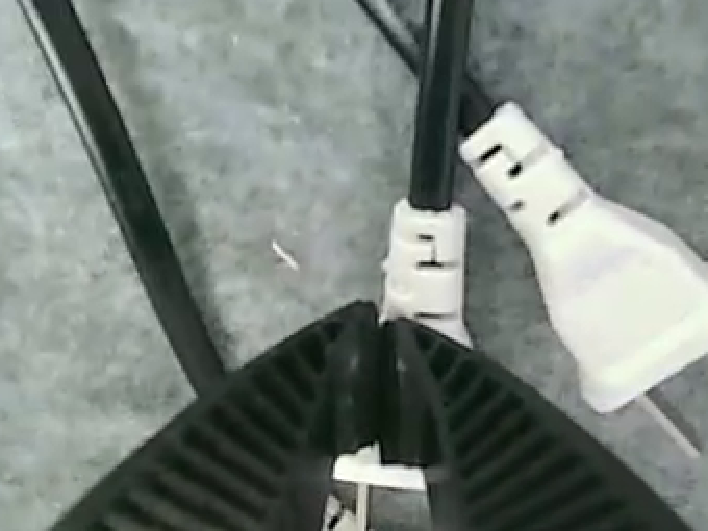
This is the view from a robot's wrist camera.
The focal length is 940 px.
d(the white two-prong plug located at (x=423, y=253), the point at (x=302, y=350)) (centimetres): 2.0
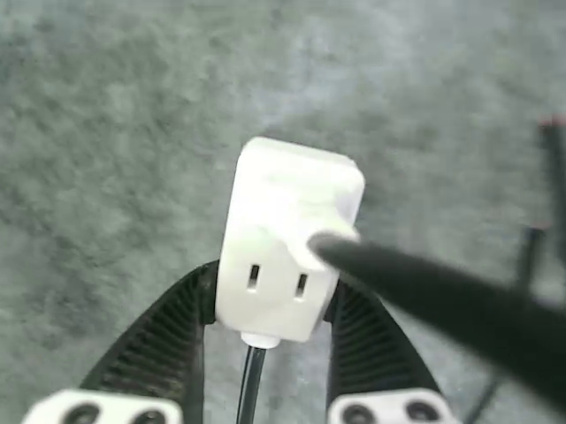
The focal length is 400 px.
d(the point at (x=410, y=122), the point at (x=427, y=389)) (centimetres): 7.9
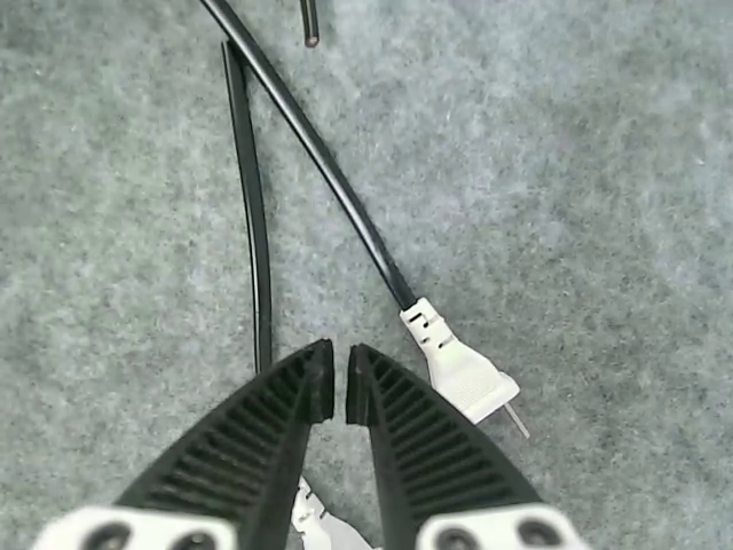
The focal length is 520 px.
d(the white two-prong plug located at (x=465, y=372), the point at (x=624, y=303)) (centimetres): 5.9
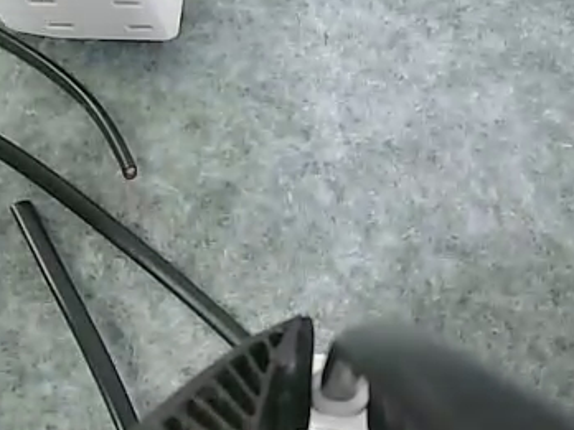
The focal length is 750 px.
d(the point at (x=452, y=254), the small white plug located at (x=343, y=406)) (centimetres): 8.5
